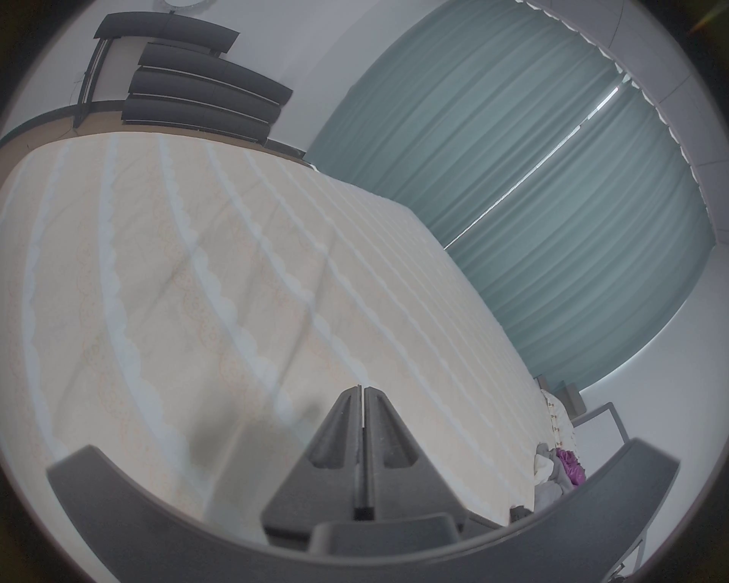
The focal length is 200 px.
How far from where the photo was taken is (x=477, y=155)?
1068 mm

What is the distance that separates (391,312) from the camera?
0.288 m

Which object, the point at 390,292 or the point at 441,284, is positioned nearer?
the point at 390,292

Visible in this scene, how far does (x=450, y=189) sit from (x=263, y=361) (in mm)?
1508

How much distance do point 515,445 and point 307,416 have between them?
1.642ft

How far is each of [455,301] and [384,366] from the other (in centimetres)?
44.3

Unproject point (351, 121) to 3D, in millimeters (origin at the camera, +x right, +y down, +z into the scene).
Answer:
(-119, -1558, 1447)

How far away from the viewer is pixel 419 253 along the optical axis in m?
0.603

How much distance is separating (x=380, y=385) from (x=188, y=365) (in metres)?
0.168

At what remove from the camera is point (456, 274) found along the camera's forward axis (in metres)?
0.857

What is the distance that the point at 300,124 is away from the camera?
146.7cm

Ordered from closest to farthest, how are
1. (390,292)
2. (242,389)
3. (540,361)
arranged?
(242,389) → (390,292) → (540,361)

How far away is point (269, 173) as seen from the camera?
299mm

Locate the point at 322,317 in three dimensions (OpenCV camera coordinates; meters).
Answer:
(-0.042, 0.026, 0.196)

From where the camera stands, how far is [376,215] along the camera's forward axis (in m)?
0.553

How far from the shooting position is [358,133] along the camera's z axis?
144.9 centimetres

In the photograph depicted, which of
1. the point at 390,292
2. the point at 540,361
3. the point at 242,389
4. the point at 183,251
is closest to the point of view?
the point at 242,389

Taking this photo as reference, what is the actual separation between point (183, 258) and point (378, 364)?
0.701ft

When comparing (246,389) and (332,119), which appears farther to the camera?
(332,119)

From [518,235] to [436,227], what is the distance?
1.883ft

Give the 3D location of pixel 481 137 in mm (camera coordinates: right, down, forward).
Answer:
(813, -1071, 1013)

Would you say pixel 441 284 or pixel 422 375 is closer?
pixel 422 375

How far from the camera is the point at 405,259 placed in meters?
0.476
